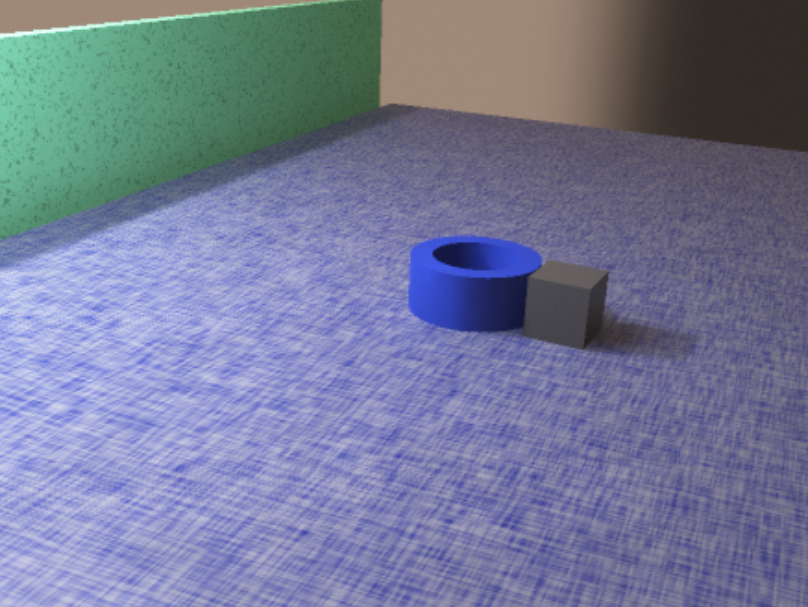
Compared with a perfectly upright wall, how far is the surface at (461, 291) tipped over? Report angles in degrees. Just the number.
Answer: 0
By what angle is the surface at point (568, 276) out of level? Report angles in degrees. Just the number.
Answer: 2
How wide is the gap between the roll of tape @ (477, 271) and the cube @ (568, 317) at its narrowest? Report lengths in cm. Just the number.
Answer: 0.5
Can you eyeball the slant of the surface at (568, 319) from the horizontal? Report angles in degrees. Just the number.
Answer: 90
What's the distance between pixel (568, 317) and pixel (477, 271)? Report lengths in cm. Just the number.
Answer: 8.5
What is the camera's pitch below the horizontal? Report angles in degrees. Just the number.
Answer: 21
